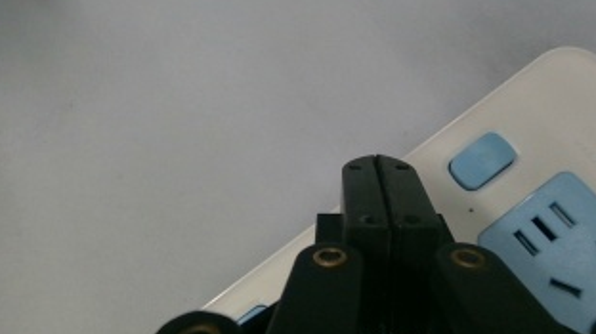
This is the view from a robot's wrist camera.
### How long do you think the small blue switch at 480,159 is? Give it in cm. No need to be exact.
2 cm

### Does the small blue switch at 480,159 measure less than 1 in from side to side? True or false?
true

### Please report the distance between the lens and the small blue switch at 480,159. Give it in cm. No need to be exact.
12 cm

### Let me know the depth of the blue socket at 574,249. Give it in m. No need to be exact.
0.11 m

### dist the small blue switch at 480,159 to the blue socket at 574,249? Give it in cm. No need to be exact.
3 cm

